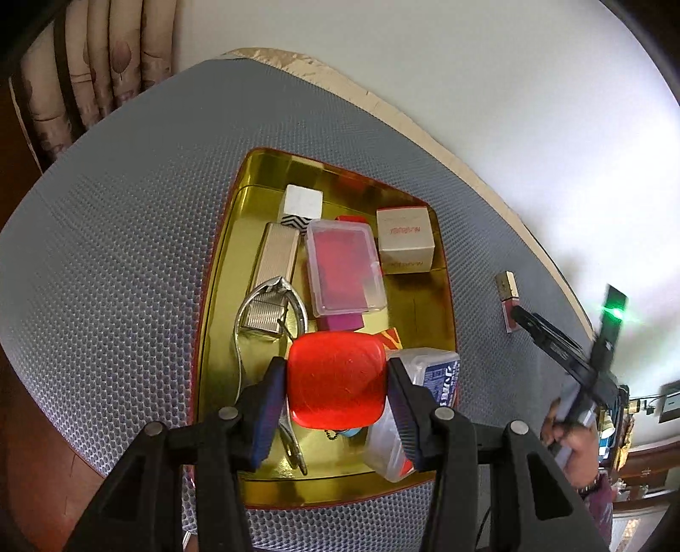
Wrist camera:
### Width of the beige carton please. Answer in cm. Number only.
4.5

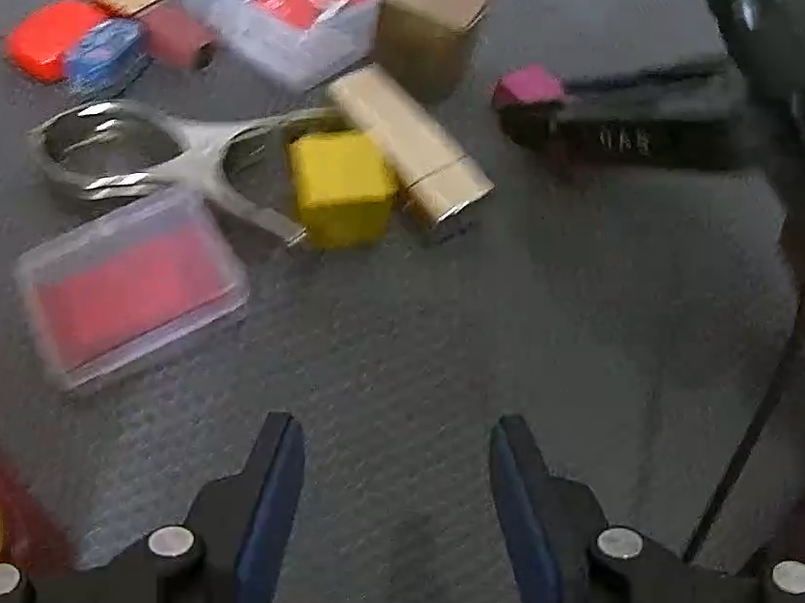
### Width of the yellow cube please. Answer in cm. Number only.
3.9

